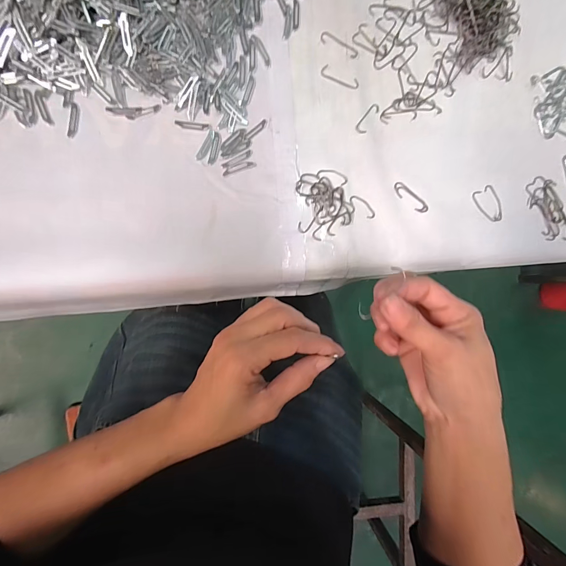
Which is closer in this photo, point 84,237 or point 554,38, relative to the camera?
point 84,237

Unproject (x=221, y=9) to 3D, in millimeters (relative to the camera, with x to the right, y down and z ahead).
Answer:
(-60, -268, 324)

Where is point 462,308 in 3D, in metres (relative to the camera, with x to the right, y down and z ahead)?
(0.126, 0.018, 0.232)

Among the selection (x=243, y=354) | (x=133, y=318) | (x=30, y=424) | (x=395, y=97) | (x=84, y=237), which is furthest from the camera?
(x=30, y=424)

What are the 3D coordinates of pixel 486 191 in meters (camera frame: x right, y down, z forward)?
(0.231, -0.104, 0.376)

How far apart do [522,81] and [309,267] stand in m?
0.324

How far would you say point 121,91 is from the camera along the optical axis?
31.8 centimetres

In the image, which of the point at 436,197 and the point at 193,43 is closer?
the point at 193,43

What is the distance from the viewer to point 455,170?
373 millimetres

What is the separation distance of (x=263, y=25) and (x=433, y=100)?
0.197m

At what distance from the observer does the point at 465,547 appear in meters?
0.243

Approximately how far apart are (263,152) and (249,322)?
190mm

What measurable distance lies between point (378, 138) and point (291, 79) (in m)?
0.110

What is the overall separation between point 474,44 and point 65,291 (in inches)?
19.48

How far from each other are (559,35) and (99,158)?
1.727ft

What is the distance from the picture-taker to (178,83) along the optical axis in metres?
0.323

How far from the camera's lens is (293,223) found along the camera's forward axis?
34.6 centimetres

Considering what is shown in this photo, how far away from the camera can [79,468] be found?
228 mm

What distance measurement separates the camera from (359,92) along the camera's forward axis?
0.351m

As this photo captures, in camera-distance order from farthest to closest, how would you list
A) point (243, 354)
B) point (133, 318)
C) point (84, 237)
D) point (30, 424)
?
1. point (30, 424)
2. point (133, 318)
3. point (84, 237)
4. point (243, 354)

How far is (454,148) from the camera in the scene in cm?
37.0

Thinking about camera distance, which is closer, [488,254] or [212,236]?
[212,236]

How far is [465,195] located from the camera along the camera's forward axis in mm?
376
